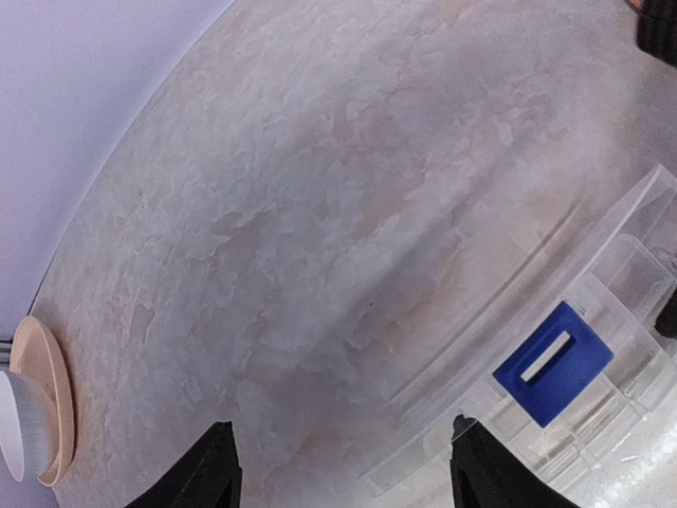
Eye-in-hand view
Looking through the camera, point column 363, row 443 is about 6.8 inches away.
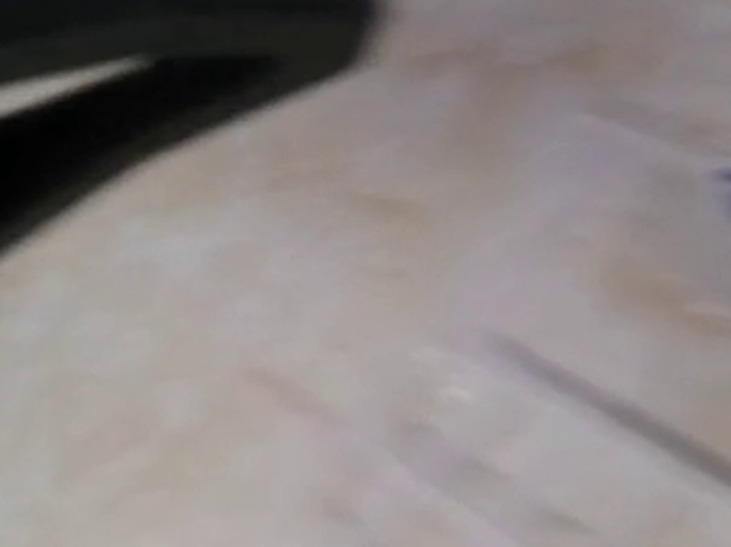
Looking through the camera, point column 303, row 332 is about 14.0 inches away.
